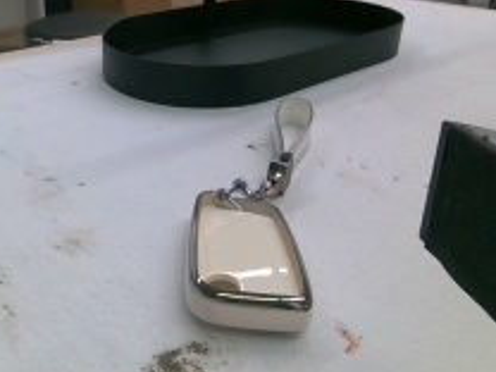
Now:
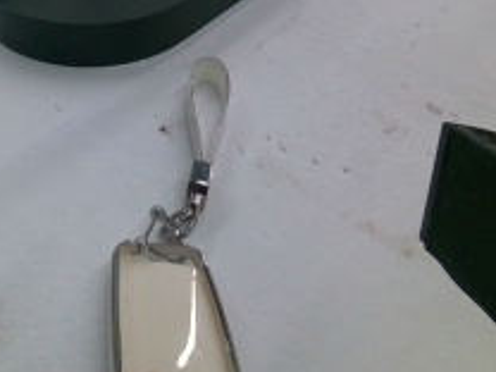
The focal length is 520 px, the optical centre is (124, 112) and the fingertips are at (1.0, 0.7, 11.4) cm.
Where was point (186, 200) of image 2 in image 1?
[266, 178]
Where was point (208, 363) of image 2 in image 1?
[278, 275]
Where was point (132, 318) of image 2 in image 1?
[209, 240]
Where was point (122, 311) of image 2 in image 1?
[201, 234]
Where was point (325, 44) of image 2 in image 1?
[411, 109]
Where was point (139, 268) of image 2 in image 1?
[219, 212]
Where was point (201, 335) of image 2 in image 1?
[273, 258]
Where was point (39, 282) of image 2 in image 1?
[128, 222]
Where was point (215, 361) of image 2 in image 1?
[285, 274]
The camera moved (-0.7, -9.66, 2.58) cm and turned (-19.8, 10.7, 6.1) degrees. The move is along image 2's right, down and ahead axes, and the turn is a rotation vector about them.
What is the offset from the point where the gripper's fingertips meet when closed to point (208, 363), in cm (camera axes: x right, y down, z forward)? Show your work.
Match in image 1: (278, 275)
Lens distortion: small
With the camera's turn undone = (278, 275) rotated by (19.8, -10.7, -6.1) degrees = (178, 77)
Parallax in y = 77 − 363 = -286 px
Pixels from centre = 77 − 112 = -35 px
Depth = (focal length × move down − pixels from centre × move ahead) / parallax = (520 × (-9.66) − (-35) × 2.58) / (-286) = (-5023.2 − (-90.3)) / (-286) = -4932.9 / (-286) = 17.2 cm
Right of the camera = (x − centre x) × depth / focal length = (208 − 124) × 17.2 / 520 = 2.8 cm
Down from the camera = (y − centre y) × depth / focal length = (363 − 112) × 17.2 / 520 = 8.3 cm
From the fingertips = (right, down, depth) − fingertips = (2.8, 8.3, 17.2) − (1.0, 0.7, 11.4) = (1.8, 7.6, 5.8) cm
Is that point where the fingertips would close? no
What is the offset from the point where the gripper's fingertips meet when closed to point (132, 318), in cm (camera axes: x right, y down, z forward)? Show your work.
Match in image 1: (209, 240)
Lens distortion: small
With the camera's turn undone = (209, 240) rotated by (19.8, -10.7, -6.1) degrees = (113, 53)
Parallax in y = 53 − 318 = -265 px
Pixels from centre = 53 − 112 = -59 px
Depth = (focal length × move down − pixels from centre × move ahead) / parallax = (520 × (-9.66) − (-59) × 2.58) / (-265) = (-5023.2 − (-152.22)) / (-265) = -4870.98 / (-265) = 18.4 cm
Right of the camera = (x − centre x) × depth / focal length = (132 − 124) × 18.4 / 520 = 0.3 cm
Down from the camera = (y − centre y) × depth / focal length = (318 − 112) × 18.4 / 520 = 7.3 cm
From the fingertips = (right, down, depth) − fingertips = (0.3, 7.3, 18.4) − (1.0, 0.7, 11.4) = (-0.7, 6.6, 7.0) cm
Is that point where the fingertips would close? no
